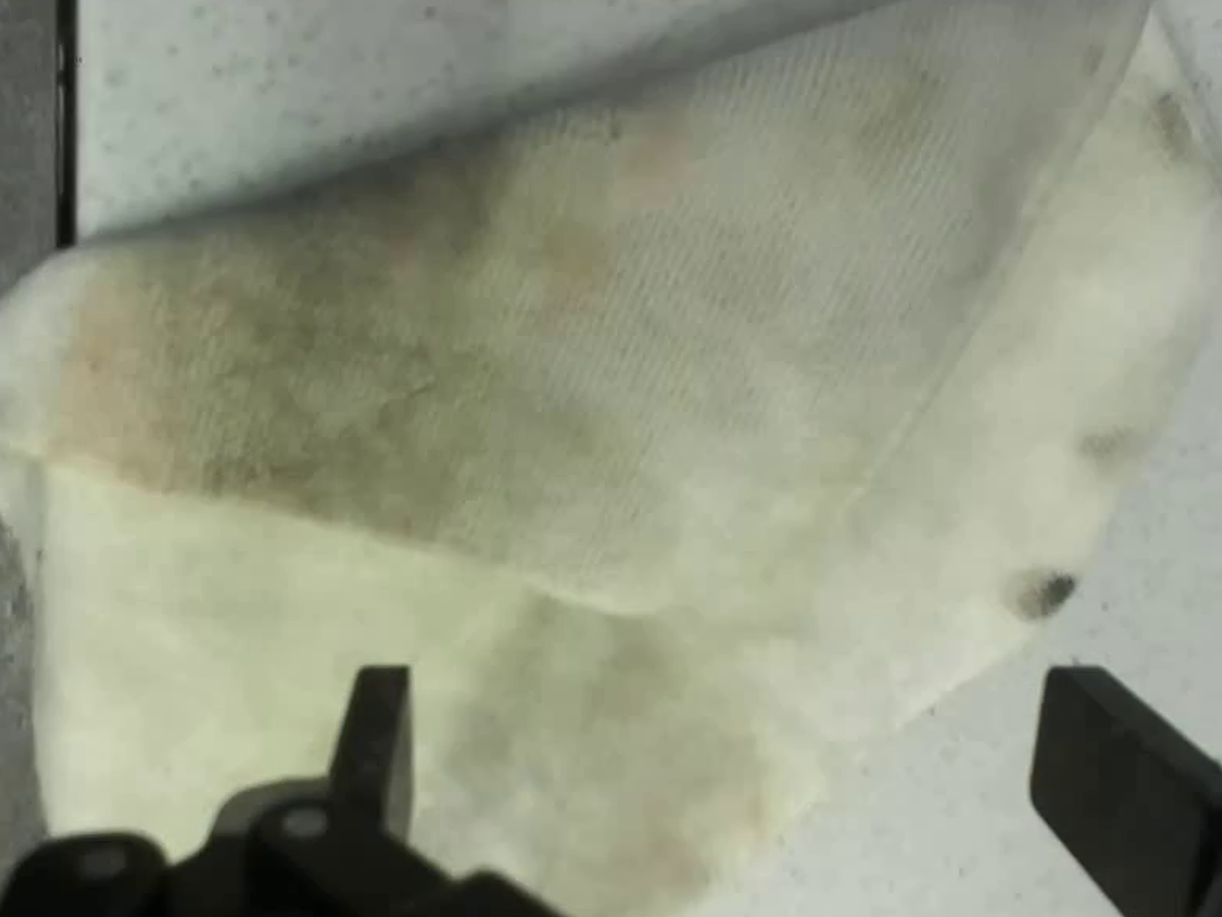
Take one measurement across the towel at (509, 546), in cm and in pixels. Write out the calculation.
True span ≈ 28.0 cm
Edges: (33, 702), (1204, 319)
Apparent span = √((1204 - 33)² + (702 - 319)²) = 1232 px
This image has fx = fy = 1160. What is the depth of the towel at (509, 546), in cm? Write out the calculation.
Depth = focal length · true span / apparent span = 1160 · 28.0 / 1232 = 26.4 cm
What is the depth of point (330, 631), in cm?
24.5
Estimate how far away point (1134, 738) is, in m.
0.135
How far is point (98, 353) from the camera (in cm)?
20.3
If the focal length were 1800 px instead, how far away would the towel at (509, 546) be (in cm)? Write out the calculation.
Depth = focal length · true span / apparent span = 1800 · 28.0 / 1232 = 40.9 cm
